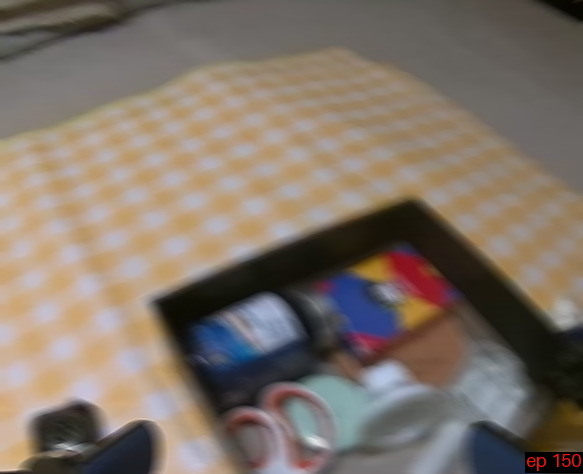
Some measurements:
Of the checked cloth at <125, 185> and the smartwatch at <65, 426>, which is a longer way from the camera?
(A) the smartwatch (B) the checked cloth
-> B
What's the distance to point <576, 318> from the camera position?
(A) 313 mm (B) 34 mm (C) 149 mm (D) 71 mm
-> A
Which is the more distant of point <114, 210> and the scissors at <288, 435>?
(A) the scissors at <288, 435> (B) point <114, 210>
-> B
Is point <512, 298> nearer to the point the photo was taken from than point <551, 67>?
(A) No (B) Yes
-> B
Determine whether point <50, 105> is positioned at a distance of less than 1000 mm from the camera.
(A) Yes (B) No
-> A
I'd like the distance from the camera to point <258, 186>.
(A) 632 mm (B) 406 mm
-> B
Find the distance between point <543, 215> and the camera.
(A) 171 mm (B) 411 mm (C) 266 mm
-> B
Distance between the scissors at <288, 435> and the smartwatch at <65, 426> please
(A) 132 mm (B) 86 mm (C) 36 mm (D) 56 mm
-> A
